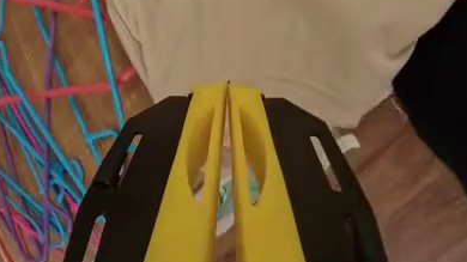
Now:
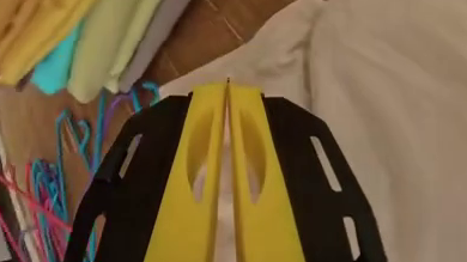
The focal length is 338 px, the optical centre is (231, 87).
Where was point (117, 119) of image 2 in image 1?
out of view
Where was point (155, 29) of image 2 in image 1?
out of view
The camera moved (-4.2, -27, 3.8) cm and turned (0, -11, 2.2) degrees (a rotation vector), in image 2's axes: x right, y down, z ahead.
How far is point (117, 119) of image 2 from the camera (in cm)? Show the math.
Same point in image 1: out of view, so can't triangulate
Estimated depth ≈ 36.6 cm
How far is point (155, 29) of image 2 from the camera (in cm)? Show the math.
Same point in image 1: out of view, so can't triangulate
Estimated depth ≈ 28.8 cm
